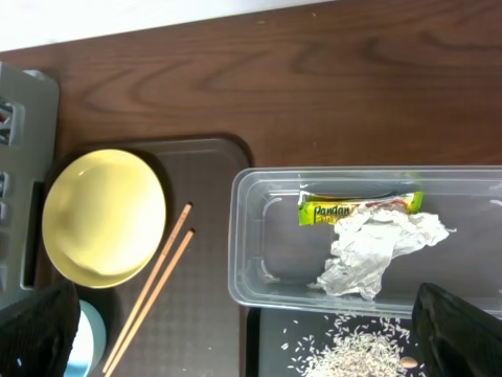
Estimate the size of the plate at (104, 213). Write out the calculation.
Physical size: about 18.7 cm
Opposite edges: (104, 150), (104, 287)
Apparent size = 287 - 150 = 137 px
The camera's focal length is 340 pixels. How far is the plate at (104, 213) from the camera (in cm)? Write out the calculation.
Depth = focal length * physical size / apparent size = 340 * 18.7 / 137 = 46.4 cm
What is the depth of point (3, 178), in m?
0.447
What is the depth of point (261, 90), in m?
0.466
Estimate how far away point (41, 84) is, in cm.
50.1
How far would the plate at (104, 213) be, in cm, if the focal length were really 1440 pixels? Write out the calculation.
Depth = focal length * physical size / apparent size = 1440 * 18.7 / 137 = 196.6 cm
